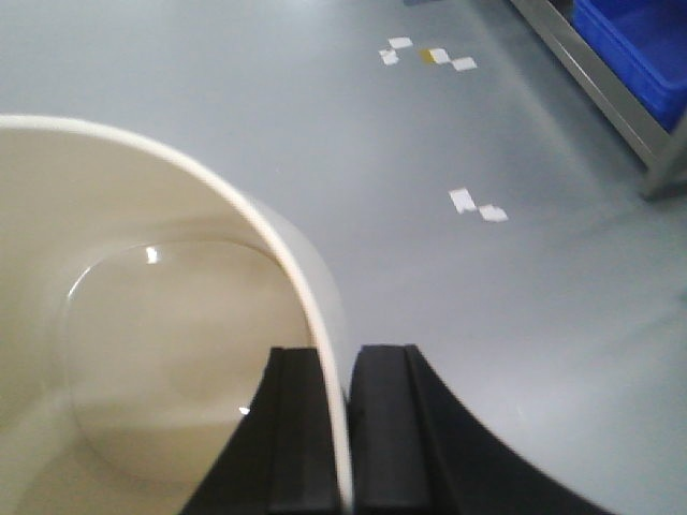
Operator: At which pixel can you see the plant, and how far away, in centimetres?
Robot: No plant in view, so I can't say.
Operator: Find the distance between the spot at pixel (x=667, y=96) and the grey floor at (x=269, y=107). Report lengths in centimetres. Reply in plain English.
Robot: The actual distance between the spot at pixel (x=667, y=96) and the grey floor at (x=269, y=107) is close to 102.7 centimetres.
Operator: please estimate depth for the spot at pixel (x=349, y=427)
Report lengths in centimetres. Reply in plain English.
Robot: The distance between the lens and the spot at pixel (x=349, y=427) is 9.3 centimetres.
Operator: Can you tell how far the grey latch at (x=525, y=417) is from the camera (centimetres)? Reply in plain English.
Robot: This image doesn't seem to have a grey latch in it.
